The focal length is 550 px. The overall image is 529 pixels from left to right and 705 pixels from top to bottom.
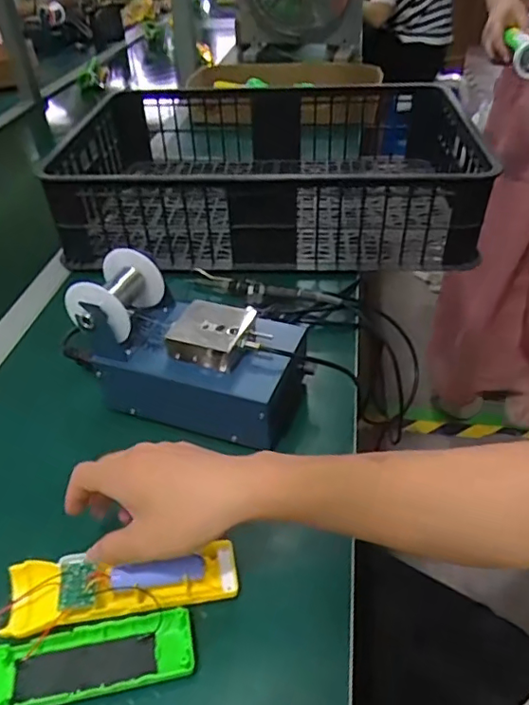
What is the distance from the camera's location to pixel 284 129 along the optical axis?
97.6 cm

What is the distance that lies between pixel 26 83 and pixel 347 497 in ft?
4.592

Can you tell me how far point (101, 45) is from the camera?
2132mm

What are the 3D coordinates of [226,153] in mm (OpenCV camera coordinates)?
(-71, -367, 1015)

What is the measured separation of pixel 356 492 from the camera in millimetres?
348

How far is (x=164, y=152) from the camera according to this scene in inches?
40.44

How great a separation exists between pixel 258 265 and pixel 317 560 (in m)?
0.416

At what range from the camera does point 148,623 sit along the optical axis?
1.251 feet

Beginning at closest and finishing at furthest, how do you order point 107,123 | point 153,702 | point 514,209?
1. point 153,702
2. point 107,123
3. point 514,209

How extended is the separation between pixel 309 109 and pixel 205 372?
2.205ft

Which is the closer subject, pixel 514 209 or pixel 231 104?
pixel 231 104

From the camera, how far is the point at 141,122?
0.989m

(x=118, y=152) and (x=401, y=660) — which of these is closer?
(x=401, y=660)

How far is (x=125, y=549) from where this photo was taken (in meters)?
0.351

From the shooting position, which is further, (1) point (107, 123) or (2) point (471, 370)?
(2) point (471, 370)

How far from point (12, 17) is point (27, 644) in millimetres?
1373

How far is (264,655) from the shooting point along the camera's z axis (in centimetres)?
37.8

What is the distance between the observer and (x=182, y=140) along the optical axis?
3.314ft

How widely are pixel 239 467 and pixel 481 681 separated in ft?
0.989

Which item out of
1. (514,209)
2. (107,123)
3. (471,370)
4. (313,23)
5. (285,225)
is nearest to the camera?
(285,225)

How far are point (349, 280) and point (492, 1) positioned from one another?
85.5 cm

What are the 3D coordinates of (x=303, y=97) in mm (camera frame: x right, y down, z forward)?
(68, -439, 944)

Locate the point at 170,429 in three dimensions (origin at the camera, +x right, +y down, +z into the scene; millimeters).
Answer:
(-91, 75, 532)
